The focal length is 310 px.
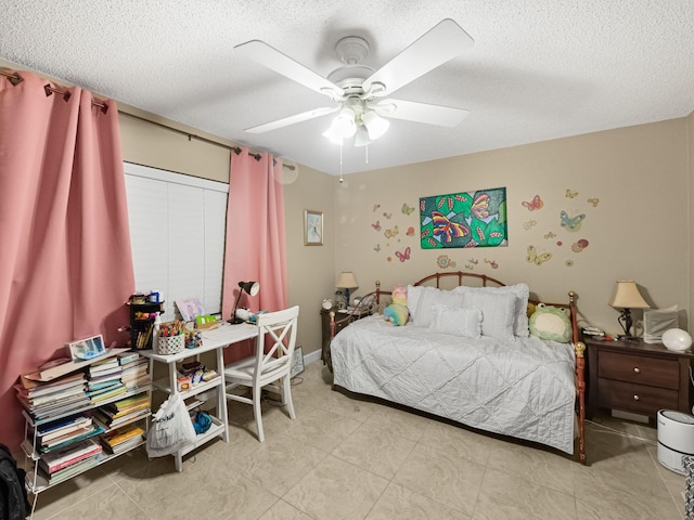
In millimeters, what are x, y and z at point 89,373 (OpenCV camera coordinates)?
(-1535, 675, 1872)

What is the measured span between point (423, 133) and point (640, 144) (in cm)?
186

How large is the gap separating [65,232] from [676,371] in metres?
4.31

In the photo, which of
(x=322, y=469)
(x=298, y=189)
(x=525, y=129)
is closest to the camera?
(x=322, y=469)

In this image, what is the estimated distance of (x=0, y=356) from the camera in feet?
5.74

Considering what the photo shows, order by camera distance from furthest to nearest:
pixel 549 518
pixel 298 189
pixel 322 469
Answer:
pixel 298 189
pixel 322 469
pixel 549 518

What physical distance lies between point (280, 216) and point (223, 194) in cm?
65

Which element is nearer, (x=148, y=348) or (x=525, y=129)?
(x=148, y=348)

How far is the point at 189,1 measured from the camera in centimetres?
136

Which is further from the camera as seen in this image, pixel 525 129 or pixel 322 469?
pixel 525 129

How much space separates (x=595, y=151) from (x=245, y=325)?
356cm

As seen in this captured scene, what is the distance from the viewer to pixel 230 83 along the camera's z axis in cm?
204

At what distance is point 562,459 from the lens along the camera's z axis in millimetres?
2123

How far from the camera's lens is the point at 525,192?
3.23 m

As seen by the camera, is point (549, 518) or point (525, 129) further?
point (525, 129)

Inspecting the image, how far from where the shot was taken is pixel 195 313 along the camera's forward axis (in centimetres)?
269

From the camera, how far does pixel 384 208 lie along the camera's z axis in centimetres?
409

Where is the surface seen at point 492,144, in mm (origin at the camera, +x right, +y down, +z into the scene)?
(1504, -1191, 3240)

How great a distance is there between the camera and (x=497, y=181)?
336cm

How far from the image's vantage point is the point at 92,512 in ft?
5.65

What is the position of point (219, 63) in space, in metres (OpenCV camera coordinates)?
(-0.74, -1.14, 1.82)

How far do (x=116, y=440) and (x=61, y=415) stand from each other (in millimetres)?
376

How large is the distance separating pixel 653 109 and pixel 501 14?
77.0 inches
